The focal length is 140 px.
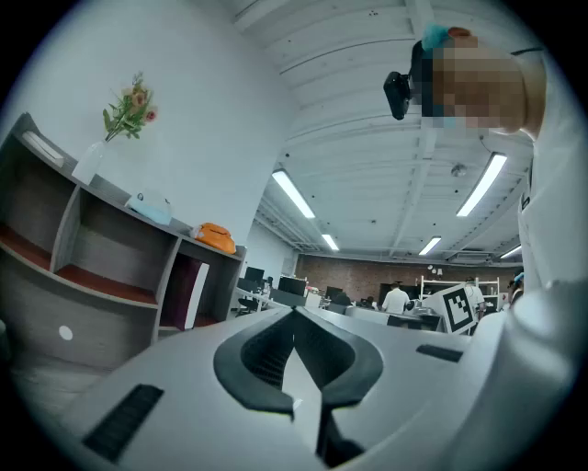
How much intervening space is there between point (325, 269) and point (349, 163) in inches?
149.93

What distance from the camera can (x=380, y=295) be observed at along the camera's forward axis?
3.795 m

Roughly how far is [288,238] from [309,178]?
2.662 metres

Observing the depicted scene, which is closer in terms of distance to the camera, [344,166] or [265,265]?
[344,166]

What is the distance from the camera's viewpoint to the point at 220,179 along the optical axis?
0.570 metres

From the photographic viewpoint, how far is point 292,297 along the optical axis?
2.482 metres

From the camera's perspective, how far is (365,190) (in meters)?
2.201

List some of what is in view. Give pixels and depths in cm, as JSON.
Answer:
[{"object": "book", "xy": [195, 295], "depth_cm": 34.7}]

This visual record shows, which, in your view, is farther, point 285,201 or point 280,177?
point 285,201

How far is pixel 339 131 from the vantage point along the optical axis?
4.535 feet

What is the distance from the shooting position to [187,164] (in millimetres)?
432

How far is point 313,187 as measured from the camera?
246.0cm

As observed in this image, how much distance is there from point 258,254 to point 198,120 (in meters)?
4.020

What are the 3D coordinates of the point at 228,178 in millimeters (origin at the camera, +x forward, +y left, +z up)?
(609, 324, 277)

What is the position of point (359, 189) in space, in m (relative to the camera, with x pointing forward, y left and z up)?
(2.218, -1.128, 0.797)

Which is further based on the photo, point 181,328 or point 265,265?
point 265,265

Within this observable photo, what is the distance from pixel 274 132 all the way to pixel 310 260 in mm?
4712

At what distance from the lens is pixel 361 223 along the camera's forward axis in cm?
319.3
